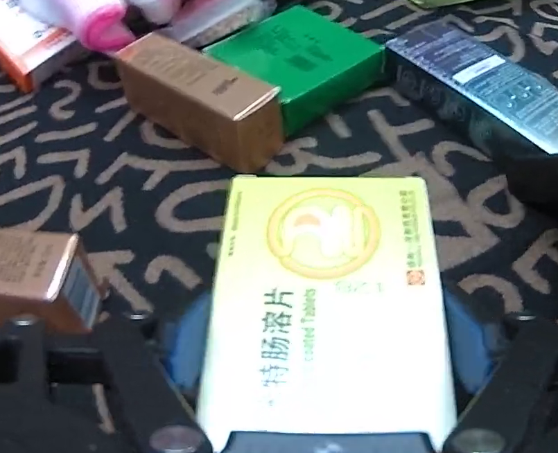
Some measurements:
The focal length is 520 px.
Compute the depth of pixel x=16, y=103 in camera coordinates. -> 0.251 m.
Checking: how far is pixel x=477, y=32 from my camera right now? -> 0.264 m.
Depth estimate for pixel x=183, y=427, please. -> 0.068 m.
